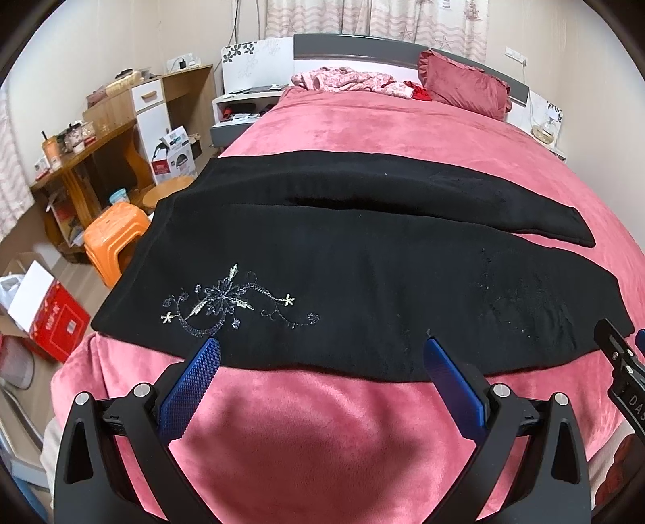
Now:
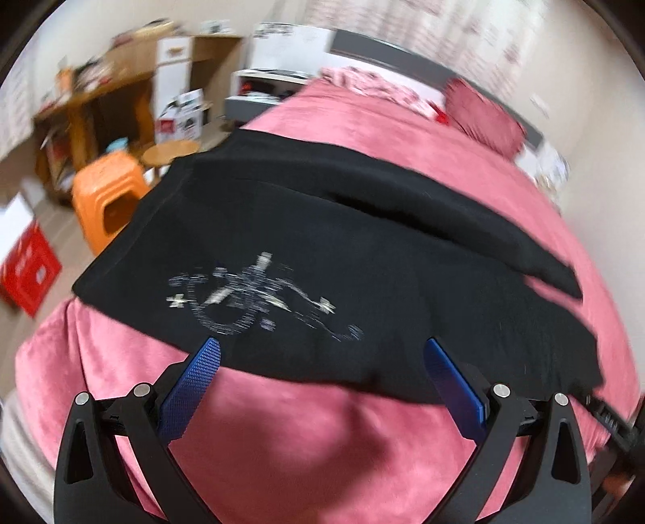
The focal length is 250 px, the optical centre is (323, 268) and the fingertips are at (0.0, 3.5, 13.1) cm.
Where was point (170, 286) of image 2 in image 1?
[163, 307]
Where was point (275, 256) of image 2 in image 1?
[241, 266]
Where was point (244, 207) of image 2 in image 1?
[217, 230]
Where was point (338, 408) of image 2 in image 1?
[303, 390]
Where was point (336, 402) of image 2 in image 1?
[301, 385]
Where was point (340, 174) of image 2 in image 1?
[301, 178]
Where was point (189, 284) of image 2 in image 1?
[176, 303]
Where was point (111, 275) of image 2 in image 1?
[120, 309]
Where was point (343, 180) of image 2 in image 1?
[302, 183]
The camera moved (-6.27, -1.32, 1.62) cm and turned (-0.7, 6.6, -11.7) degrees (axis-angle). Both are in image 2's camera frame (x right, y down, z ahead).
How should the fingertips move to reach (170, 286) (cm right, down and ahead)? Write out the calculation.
Match in image 1: (163, 307)
Lens distortion: too large to triangulate
Estimated depth: about 17.1 cm
Right of the camera: about -12.1 cm
Down from the camera: about 1.4 cm
Offset = (right, down, depth) - fingertips = (-12.1, 1.4, 17.1) - (0.0, 3.5, 13.1) = (-12.1, -2.1, 4.0) cm
If I closed now, would that point be between the fingertips? no
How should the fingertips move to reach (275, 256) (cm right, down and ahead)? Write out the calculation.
Match in image 1: (241, 266)
Lens distortion: small
Corrected for the turn = (241, 266) rotated by (0.7, -6.6, 11.7) degrees = (210, 242)
Parallax in x = 210 - 275 = -65 px
Pixels from centre = 210 - 323 = -113 px
Depth = (focal length * move right - pixels from centre * move ahead) / parallax = (250 * (-6.27) - (-113) * 1.62) / (-65) = (-1567.5 - (-183.06)) / (-65) = -1384.44 / (-65) = 21.3 cm
Right of the camera = (x - centre x) * depth / focal length = (275 - 323) * 21.3 / 250 = -4.1 cm
Down from the camera = (y - centre y) * depth / focal length = (256 - 268) * 21.3 / 250 = -1.0 cm
Offset = (right, down, depth) - fingertips = (-4.1, -1.0, 21.3) - (0.0, 3.5, 13.1) = (-4.1, -4.5, 8.2) cm
If I closed now, would that point be between the fingertips? no
